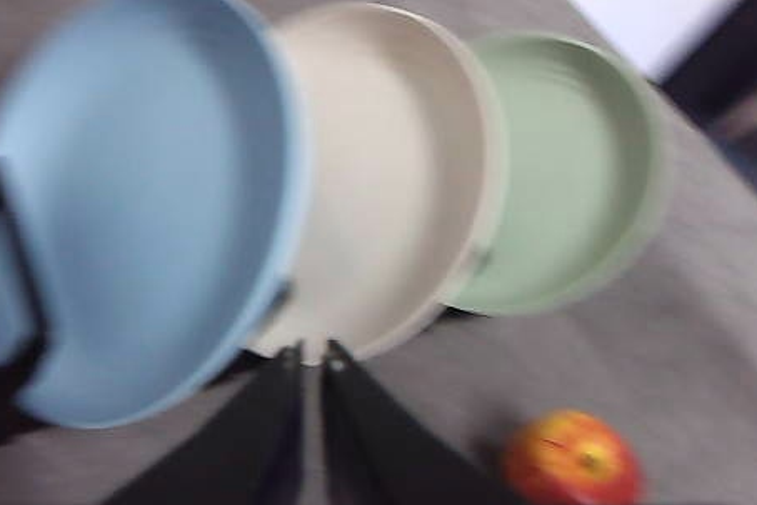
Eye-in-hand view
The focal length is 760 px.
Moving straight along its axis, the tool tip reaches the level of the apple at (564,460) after 0.224 m.
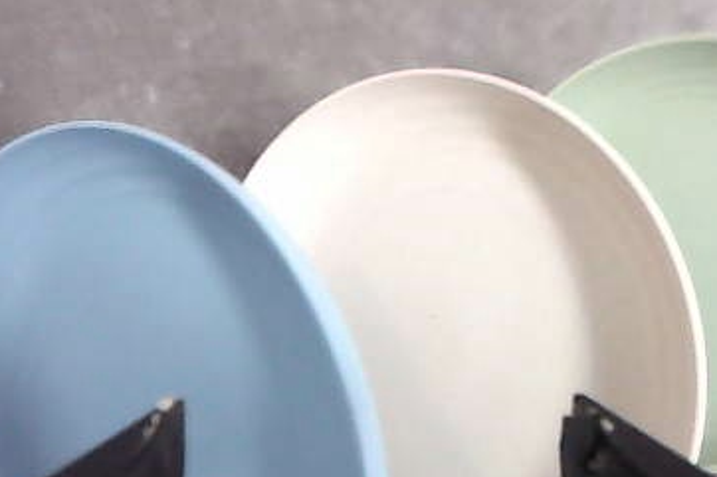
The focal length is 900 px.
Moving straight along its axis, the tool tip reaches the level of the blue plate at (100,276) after 0.138 m.
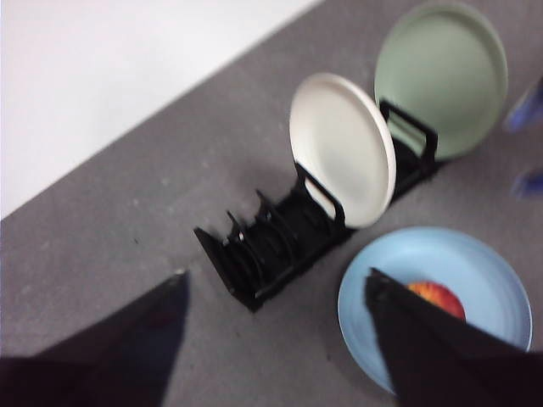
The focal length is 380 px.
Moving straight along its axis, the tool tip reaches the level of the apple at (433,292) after 0.230 m.
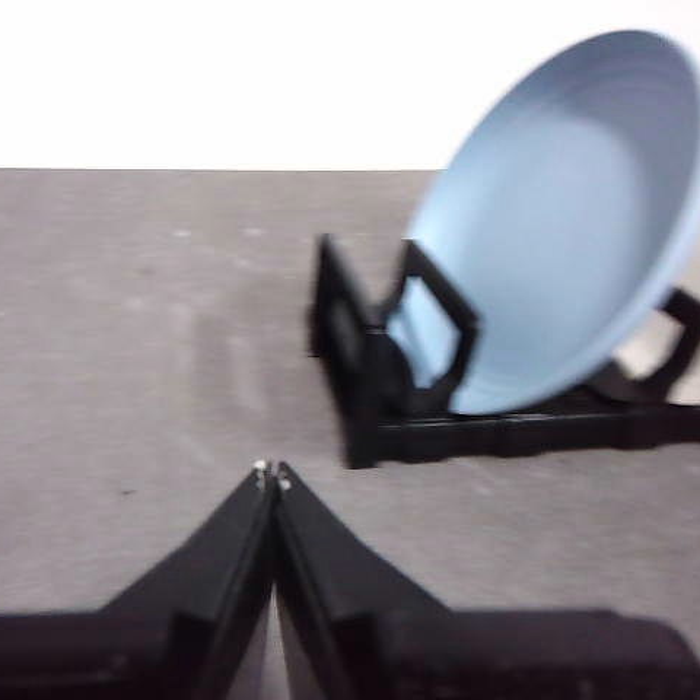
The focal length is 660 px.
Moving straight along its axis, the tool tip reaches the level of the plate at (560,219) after 0.231 m.
